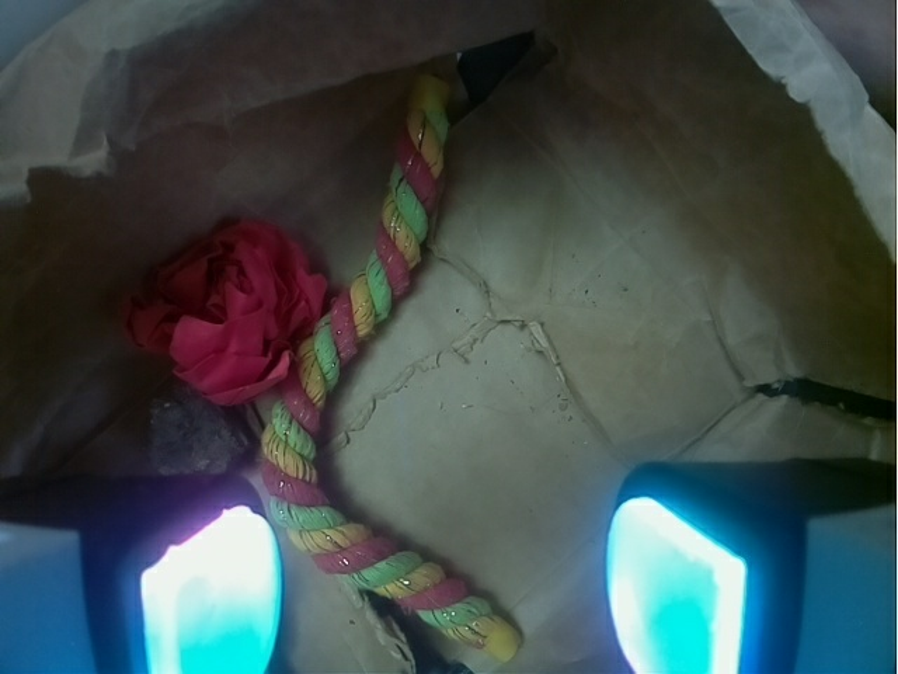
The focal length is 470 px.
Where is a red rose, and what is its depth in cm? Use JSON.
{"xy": [225, 308], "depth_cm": 13.2}
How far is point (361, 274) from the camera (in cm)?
15.9
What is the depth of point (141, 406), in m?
0.17
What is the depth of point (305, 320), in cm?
15.1
